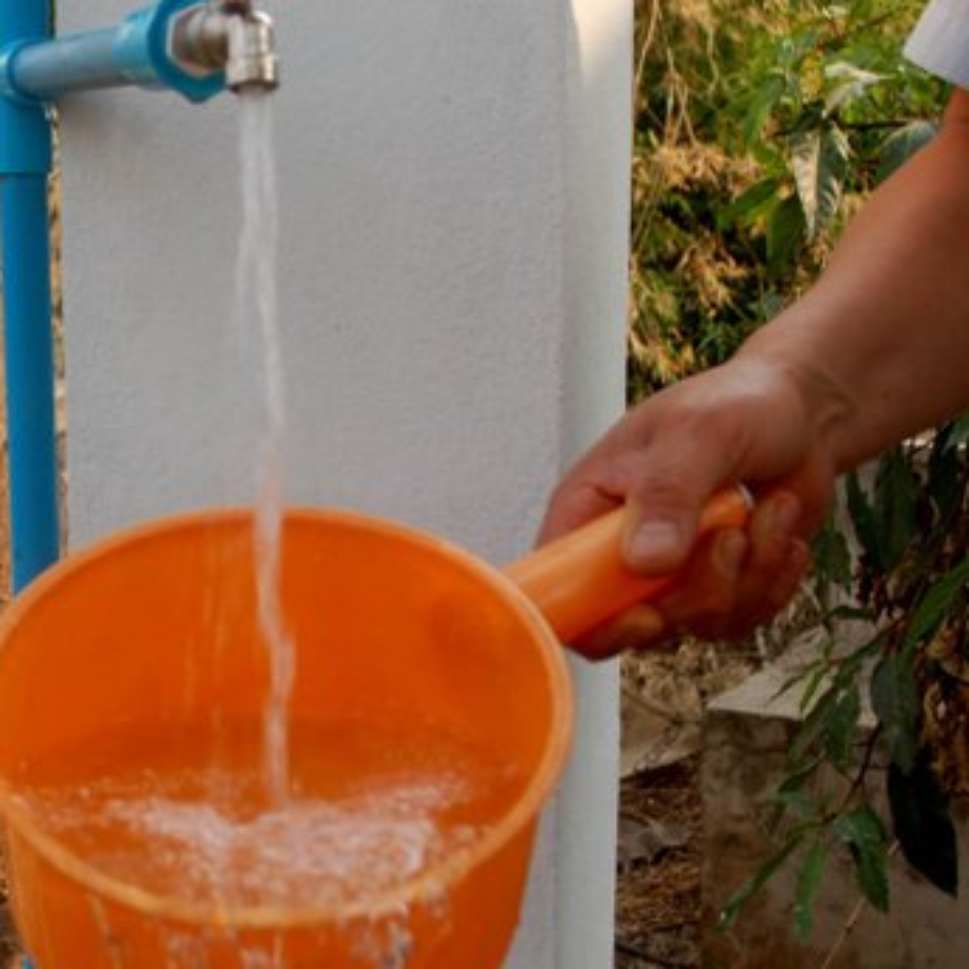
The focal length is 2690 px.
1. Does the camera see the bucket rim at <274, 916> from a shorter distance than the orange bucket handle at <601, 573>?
Yes
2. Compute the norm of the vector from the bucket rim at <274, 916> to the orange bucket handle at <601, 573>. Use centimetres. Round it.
20 cm
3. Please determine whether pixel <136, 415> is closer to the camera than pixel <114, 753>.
No
